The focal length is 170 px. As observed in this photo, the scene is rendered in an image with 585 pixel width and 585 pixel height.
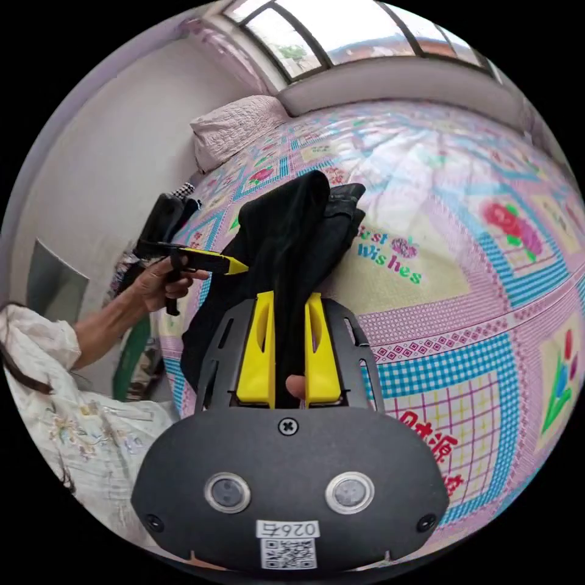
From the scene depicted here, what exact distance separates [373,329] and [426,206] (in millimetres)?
268

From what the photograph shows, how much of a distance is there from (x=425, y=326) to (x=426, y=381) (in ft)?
0.240

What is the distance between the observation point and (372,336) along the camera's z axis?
8.64 inches

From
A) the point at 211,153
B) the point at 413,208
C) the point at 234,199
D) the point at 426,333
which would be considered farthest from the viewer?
the point at 211,153

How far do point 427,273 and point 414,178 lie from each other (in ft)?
0.861

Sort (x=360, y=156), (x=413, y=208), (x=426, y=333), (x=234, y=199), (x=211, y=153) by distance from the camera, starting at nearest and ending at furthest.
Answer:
1. (x=426, y=333)
2. (x=413, y=208)
3. (x=360, y=156)
4. (x=234, y=199)
5. (x=211, y=153)

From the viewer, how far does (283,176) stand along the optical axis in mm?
540

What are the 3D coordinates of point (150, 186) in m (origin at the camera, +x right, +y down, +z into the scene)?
(-1.616, -1.294, 1.363)

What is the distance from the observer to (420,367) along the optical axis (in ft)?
0.562

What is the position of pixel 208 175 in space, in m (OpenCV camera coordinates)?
(-0.795, -1.201, 1.352)

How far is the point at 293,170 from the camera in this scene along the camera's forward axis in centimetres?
53.0

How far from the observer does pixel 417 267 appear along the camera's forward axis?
221mm

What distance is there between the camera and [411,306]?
20.7 cm

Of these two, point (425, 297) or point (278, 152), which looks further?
point (278, 152)

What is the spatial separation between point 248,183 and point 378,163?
1.838ft

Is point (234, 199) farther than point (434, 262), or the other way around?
point (234, 199)

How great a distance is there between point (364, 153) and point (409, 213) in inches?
12.98

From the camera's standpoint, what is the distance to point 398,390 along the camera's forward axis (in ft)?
0.573

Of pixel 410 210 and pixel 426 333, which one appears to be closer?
pixel 426 333

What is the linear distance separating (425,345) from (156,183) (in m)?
2.525

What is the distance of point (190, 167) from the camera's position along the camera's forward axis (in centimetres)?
148.0

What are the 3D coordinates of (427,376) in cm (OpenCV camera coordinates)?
(17.7, 10.1, 16.2)

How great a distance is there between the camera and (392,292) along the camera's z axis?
229 millimetres
